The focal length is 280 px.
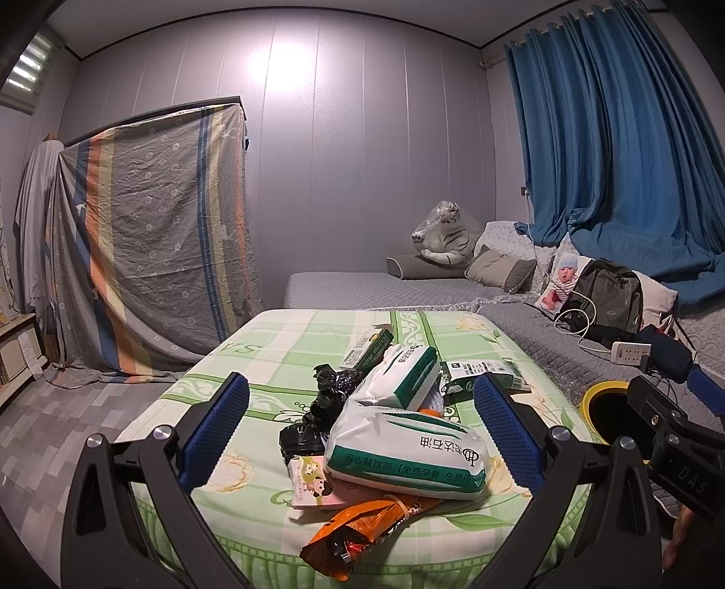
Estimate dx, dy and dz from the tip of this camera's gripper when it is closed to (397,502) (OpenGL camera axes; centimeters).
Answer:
(3.1, -15.2, -6.7)

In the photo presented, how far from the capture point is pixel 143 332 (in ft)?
4.29

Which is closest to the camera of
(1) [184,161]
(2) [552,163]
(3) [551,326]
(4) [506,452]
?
(4) [506,452]

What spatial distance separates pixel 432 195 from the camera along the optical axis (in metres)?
2.26

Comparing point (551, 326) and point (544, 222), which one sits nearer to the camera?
point (551, 326)

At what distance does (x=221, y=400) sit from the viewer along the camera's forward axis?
88 mm

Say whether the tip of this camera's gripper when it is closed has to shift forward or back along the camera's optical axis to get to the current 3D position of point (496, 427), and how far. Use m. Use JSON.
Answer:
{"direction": "back", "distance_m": 0.042}

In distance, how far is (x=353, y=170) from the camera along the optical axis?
2.03m

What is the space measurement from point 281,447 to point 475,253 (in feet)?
7.29

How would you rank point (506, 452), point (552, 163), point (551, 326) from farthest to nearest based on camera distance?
point (552, 163), point (551, 326), point (506, 452)

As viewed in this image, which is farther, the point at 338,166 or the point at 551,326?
the point at 338,166

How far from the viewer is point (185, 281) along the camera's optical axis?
137.3 centimetres

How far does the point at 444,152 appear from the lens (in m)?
2.19

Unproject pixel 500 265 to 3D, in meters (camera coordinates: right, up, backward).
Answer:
(0.969, 0.206, -1.801)

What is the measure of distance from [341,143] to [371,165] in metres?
0.30

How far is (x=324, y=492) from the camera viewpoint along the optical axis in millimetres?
212

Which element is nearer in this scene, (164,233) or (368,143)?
(164,233)

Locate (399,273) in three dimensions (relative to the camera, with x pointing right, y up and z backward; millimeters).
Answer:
(269, 152, -2052)

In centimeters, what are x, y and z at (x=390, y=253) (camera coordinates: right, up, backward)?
(22.1, 33.6, -227.3)

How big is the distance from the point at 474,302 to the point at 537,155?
139.8 cm

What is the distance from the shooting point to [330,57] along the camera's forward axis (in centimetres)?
171.2

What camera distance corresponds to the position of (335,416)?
325mm

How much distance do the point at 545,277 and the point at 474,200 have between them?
1.19 metres

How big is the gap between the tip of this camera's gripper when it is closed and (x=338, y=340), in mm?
523

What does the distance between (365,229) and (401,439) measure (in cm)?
205.7

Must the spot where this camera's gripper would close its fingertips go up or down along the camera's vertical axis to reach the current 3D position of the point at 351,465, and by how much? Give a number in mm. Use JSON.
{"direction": "down", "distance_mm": 113}

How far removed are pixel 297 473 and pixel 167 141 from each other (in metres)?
1.77
